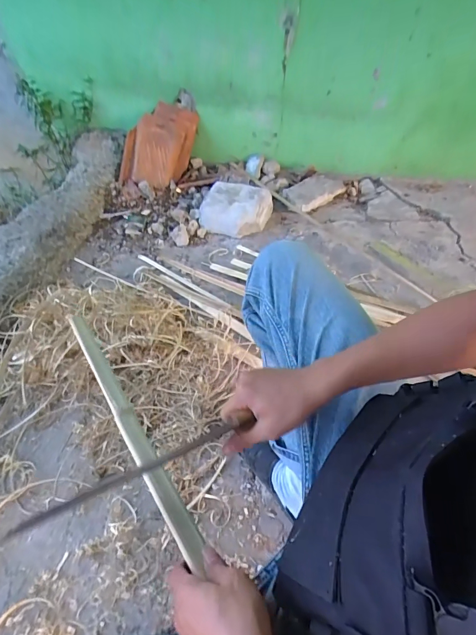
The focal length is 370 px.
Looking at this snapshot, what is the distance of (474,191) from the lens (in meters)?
1.36

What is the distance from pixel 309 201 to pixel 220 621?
1.33m

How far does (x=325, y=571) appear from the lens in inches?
10.98

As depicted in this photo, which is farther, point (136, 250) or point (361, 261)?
point (136, 250)

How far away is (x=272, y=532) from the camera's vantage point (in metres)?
0.70

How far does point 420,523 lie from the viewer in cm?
23.8

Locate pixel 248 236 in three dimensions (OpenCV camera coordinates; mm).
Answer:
(39, -294, 1361)

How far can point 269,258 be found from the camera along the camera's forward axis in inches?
23.52

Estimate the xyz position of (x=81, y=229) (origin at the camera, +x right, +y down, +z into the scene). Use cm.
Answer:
(-58.4, -32.9, 138.9)

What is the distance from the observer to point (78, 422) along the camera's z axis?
872 mm

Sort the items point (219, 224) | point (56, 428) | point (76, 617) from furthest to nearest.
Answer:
point (219, 224)
point (56, 428)
point (76, 617)

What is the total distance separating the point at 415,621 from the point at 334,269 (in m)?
1.03

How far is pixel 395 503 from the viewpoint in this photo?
0.25m

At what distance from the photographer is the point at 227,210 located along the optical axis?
1.34 metres

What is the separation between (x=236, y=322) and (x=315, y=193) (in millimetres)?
680

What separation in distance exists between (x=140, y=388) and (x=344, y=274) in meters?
0.69

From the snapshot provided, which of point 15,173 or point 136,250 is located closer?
point 136,250

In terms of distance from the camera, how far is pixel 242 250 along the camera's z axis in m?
1.30

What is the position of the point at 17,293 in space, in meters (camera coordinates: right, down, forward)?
(-0.666, -0.071, 1.126)

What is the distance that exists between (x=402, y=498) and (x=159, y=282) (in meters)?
1.02

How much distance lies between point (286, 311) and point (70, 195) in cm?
129.1

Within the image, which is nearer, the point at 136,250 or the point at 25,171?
the point at 136,250

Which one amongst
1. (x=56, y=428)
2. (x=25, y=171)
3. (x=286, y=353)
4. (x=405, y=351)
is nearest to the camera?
(x=405, y=351)
